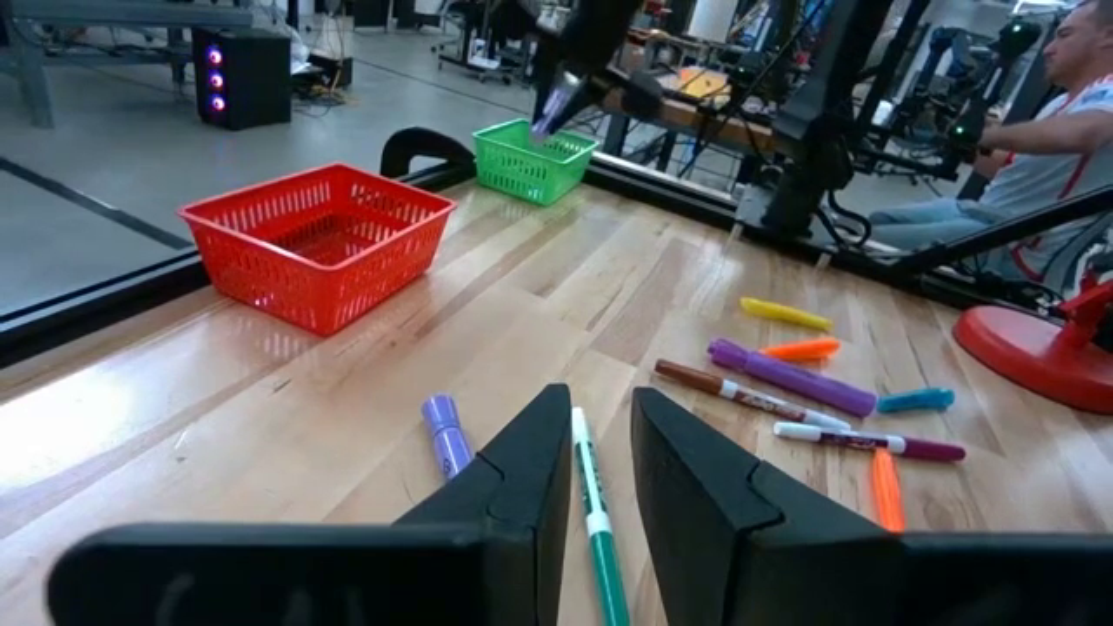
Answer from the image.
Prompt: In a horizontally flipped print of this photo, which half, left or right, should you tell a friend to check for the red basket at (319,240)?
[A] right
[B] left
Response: A

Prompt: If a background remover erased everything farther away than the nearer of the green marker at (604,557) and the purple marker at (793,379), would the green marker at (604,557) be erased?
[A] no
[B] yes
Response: A

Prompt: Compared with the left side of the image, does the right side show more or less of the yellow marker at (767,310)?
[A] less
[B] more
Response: B

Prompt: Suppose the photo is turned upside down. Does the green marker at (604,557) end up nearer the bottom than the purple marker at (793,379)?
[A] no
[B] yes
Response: A

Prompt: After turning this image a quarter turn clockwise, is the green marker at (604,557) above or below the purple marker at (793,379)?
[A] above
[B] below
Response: A

